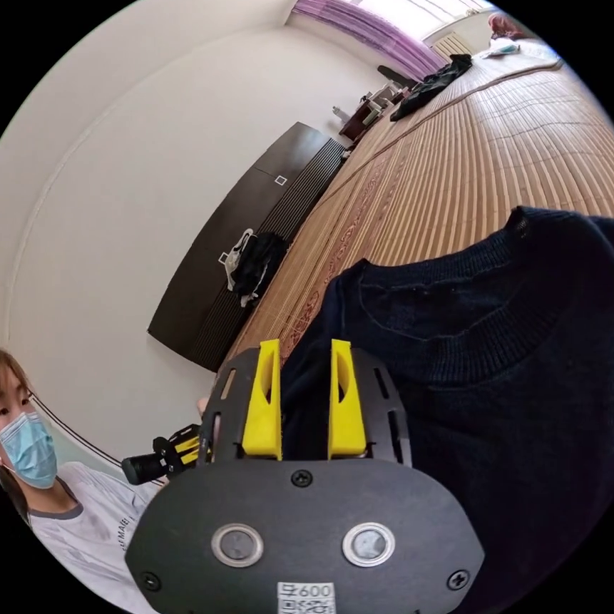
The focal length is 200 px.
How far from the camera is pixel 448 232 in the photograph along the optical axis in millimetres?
202

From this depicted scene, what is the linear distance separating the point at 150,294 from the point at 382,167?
210.7 centimetres

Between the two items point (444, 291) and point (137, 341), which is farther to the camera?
point (137, 341)

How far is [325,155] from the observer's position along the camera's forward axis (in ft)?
6.583

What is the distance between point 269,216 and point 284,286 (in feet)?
4.192

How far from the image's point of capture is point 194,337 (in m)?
1.715

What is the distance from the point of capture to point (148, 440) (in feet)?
5.153

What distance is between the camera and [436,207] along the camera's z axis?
237mm

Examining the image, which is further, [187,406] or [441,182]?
[187,406]

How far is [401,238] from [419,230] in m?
0.038

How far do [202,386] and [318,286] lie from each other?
73.11 inches

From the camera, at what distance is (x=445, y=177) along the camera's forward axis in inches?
9.46

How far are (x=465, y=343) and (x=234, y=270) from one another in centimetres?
127.4

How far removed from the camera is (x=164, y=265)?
1.649m

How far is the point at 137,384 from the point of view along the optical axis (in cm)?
157.3

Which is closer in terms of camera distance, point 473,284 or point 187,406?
point 473,284

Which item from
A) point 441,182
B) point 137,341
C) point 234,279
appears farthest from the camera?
point 137,341

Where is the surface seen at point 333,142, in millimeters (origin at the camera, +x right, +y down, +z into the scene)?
(333, -2081, 2042)

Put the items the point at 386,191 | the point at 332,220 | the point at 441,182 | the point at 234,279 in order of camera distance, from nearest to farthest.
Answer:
1. the point at 441,182
2. the point at 386,191
3. the point at 332,220
4. the point at 234,279

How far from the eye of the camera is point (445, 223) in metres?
0.211

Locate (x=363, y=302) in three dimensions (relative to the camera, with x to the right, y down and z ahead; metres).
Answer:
(0.083, -0.008, 0.287)

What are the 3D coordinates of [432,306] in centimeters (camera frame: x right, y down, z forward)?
(12.7, -0.2, 18.0)

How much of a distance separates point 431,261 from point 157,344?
221.1cm
